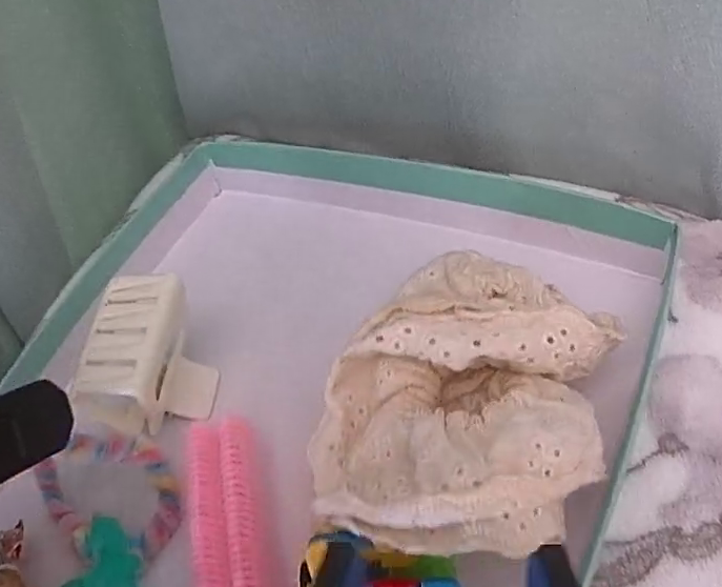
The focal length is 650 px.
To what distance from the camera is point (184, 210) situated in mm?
321

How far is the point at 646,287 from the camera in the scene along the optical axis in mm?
238

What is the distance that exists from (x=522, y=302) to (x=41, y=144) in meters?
0.230

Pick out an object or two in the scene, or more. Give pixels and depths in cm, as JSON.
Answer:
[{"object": "teal box", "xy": [428, 174], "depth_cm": 27.1}]

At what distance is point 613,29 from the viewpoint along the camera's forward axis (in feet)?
0.711

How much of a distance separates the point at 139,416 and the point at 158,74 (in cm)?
23.6

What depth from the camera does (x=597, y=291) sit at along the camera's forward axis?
0.243 meters

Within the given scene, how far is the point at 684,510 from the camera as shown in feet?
0.589

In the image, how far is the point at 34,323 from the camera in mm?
306

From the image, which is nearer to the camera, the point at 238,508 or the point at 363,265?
the point at 238,508

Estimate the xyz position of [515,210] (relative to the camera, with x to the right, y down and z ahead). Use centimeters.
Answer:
(6.3, -3.5, 26.0)

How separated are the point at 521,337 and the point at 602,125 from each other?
0.129 metres

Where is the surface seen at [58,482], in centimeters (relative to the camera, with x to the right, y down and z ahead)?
(-12.5, 7.1, 23.4)

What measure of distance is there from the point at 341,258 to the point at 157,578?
0.502 feet

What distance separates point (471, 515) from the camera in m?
0.144

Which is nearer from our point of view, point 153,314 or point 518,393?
point 518,393

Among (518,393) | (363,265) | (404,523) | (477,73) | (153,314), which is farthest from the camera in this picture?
(363,265)

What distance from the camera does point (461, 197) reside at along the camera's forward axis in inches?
10.62
